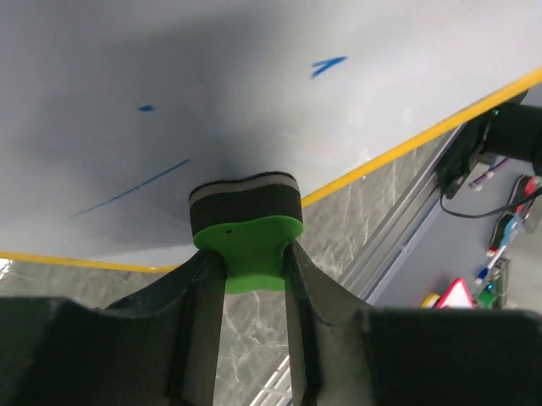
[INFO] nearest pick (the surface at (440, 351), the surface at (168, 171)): the surface at (440, 351)
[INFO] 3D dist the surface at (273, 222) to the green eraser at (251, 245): 0.5 inches
